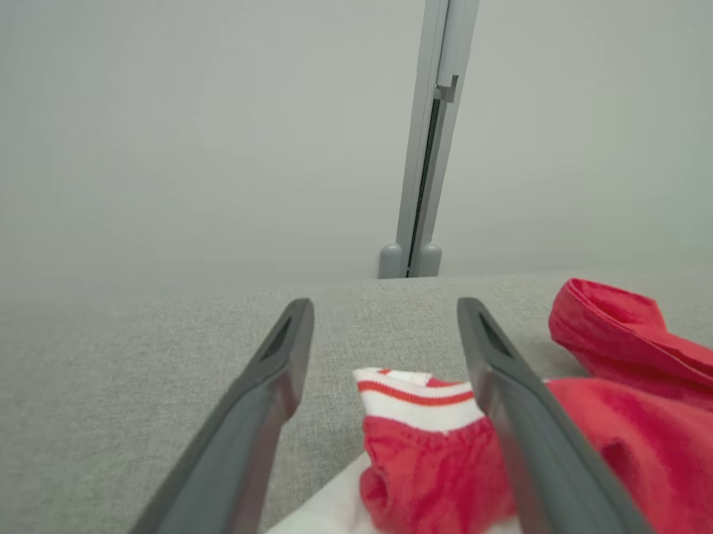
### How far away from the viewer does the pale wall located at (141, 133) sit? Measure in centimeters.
49.5 cm

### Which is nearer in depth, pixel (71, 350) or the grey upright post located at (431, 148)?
pixel (71, 350)

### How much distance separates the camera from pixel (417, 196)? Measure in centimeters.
60.5 cm

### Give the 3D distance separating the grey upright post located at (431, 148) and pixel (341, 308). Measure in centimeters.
39.7 cm

